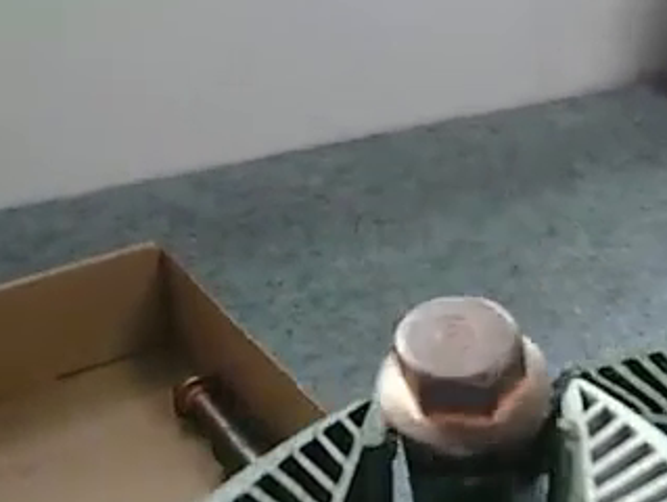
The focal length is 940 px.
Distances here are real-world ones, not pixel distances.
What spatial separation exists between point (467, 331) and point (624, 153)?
1.633ft

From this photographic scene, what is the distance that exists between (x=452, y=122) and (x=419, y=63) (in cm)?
5.0

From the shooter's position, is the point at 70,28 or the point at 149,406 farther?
the point at 70,28

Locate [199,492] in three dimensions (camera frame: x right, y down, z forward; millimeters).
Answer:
(-48, 87, 346)

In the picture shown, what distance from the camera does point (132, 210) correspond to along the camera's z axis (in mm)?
518

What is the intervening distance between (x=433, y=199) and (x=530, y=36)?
158 millimetres

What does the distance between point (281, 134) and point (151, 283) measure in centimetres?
19.7

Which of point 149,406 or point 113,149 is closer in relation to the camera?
point 149,406

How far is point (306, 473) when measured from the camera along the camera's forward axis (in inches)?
4.58

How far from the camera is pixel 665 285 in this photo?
18.17 inches

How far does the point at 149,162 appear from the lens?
54.2 centimetres

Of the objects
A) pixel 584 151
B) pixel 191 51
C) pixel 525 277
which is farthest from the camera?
pixel 584 151

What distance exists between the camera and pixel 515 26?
1.990 ft

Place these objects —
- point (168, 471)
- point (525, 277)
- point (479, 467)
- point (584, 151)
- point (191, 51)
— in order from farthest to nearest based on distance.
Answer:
point (584, 151), point (191, 51), point (525, 277), point (168, 471), point (479, 467)

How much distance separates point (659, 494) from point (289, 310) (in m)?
0.349

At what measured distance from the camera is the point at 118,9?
492mm

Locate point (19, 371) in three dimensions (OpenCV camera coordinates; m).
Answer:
(-0.122, 0.047, 0.384)

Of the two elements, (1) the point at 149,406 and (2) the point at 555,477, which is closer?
(2) the point at 555,477

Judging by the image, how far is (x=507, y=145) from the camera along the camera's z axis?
591 millimetres

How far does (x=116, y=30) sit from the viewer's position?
1.631ft

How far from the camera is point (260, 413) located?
35.7 centimetres

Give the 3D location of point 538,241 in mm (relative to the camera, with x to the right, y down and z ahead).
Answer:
(109, -5, 496)

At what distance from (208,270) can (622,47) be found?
0.361m
